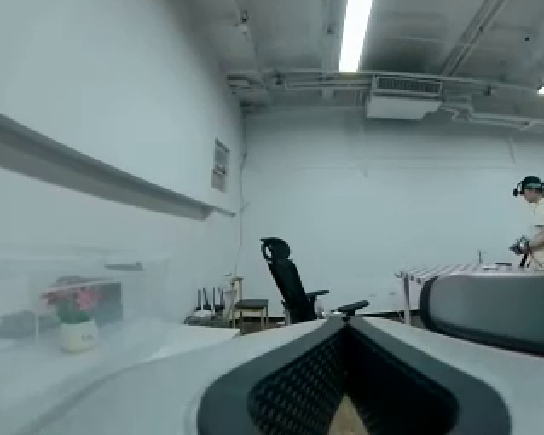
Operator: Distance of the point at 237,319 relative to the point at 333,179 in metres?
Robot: Roughly 2.18 m
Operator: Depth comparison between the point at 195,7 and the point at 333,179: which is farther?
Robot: The point at 333,179
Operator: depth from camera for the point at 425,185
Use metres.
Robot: Roughly 3.19 m
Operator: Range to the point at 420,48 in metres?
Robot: Roughly 2.44 m
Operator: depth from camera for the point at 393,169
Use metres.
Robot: Roughly 3.30 m
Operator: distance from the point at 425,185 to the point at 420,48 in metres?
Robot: Roughly 1.90 m
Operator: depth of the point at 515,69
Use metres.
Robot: Roughly 2.36 m
